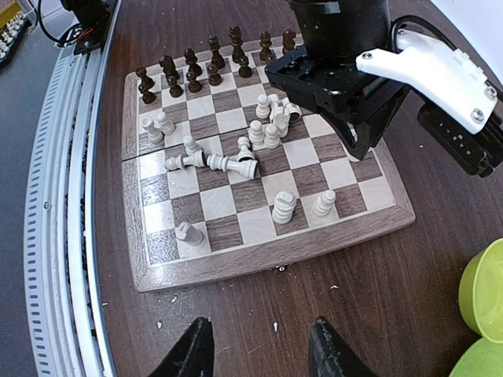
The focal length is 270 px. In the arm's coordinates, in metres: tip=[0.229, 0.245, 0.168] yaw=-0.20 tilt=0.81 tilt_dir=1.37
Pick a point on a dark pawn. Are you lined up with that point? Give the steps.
Dark pawn: at (214, 76)
Where the gripper would land if lowered vertically: (261, 307)
Error right in the image ≈ -0.049 m
Error up in the image ≈ 0.247 m
Image right, in the arm's axes = (cos(yaw), sin(yaw)) = (cos(-0.20), sin(-0.20)) = (0.980, -0.199)
Image up, in the arm's axes = (-sin(yaw), cos(yaw)) = (0.199, 0.980)
Move = error right · image right + error up · image up = -0.049 · (0.980, -0.199) + 0.247 · (0.199, 0.980) = (0.001, 0.252) m
Goal = tip + move = (0.229, 0.245) + (0.001, 0.252) = (0.230, 0.497) m
Distance to move = √(0.001² + 0.252²) = 0.252 m
Lined up (within 0.02 m)? 0.252 ≥ 0.02, so no
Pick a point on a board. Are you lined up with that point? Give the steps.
Board: at (228, 206)
Where the gripper would land if lowered vertically: (261, 307)
Error right in the image ≈ -0.029 m
Error up in the image ≈ 0.095 m
Image right, in the arm's axes = (cos(yaw), sin(yaw)) = (cos(-0.20), sin(-0.20)) = (0.980, -0.199)
Image up, in the arm's axes = (-sin(yaw), cos(yaw)) = (0.199, 0.980)
Move = error right · image right + error up · image up = -0.029 · (0.980, -0.199) + 0.095 · (0.199, 0.980) = (-0.010, 0.099) m
Goal = tip + move = (0.229, 0.245) + (-0.010, 0.099) = (0.219, 0.344) m
Distance to move = √((-0.010)² + 0.099²) = 0.100 m
Lined up (within 0.02 m)? 0.100 ≥ 0.02, so no
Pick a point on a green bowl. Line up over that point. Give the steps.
Green bowl: at (474, 304)
Where the gripper would land if lowered vertically: (261, 307)
Error right in the image ≈ 0.202 m
Error up in the image ≈ -0.024 m
Image right, in the arm's axes = (cos(yaw), sin(yaw)) = (cos(-0.20), sin(-0.20)) = (0.980, -0.199)
Image up, in the arm's axes = (-sin(yaw), cos(yaw)) = (0.199, 0.980)
Move = error right · image right + error up · image up = 0.202 · (0.980, -0.199) + (-0.024) · (0.199, 0.980) = (0.193, -0.064) m
Goal = tip + move = (0.229, 0.245) + (0.193, -0.064) = (0.422, 0.181) m
Distance to move = √(0.193² + (-0.064)²) = 0.203 m
Already lined up (within 0.02 m)? 0.203 ≥ 0.02, so no
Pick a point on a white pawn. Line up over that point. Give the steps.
White pawn: at (285, 202)
Where the gripper would land if lowered vertically: (261, 307)
Error right in the image ≈ 0.020 m
Error up in the image ≈ 0.079 m
Image right, in the arm's axes = (cos(yaw), sin(yaw)) = (cos(-0.20), sin(-0.20)) = (0.980, -0.199)
Image up, in the arm's axes = (-sin(yaw), cos(yaw)) = (0.199, 0.980)
Move = error right · image right + error up · image up = 0.020 · (0.980, -0.199) + 0.079 · (0.199, 0.980) = (0.035, 0.073) m
Goal = tip + move = (0.229, 0.245) + (0.035, 0.073) = (0.264, 0.318) m
Distance to move = √(0.035² + 0.073²) = 0.081 m
Already lined up (within 0.02 m)? 0.081 ≥ 0.02, so no
